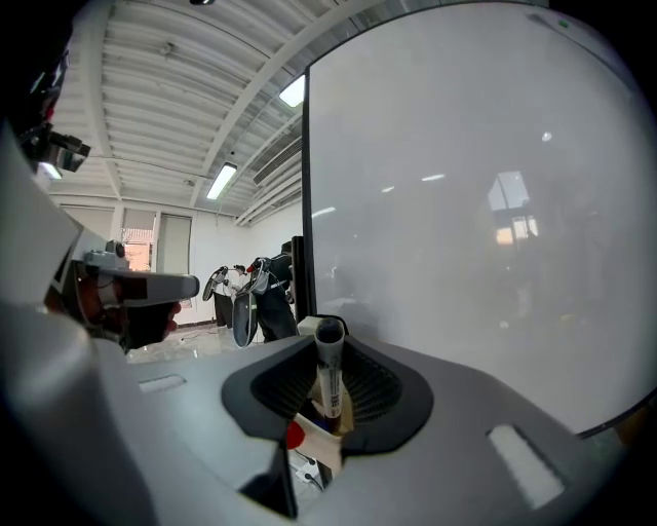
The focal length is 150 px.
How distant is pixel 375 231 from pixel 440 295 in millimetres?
106

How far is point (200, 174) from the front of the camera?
80.44 inches

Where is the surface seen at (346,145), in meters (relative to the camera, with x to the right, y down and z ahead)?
(0.024, -0.180, 0.210)

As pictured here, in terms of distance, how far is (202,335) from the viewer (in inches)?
105.47

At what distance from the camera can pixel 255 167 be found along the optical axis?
2375 mm

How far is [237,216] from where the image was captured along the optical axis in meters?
3.829

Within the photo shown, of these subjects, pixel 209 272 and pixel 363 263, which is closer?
pixel 363 263

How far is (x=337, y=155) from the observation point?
0.724 feet

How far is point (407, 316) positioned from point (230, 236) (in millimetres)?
4871

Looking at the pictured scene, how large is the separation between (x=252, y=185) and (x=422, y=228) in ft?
11.809

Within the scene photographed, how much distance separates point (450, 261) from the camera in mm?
138

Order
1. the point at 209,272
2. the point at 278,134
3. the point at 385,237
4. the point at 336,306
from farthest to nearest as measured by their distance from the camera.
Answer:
the point at 209,272, the point at 278,134, the point at 336,306, the point at 385,237

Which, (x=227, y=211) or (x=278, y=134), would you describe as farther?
(x=227, y=211)

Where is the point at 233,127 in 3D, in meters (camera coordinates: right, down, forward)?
(-1.277, -1.732, 1.454)

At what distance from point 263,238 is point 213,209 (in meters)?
1.559

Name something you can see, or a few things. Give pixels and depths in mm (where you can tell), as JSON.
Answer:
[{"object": "small cardboard box", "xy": [319, 444]}, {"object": "white marker", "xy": [331, 372], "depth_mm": 96}]

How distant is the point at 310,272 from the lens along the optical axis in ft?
0.806

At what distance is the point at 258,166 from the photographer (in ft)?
7.765
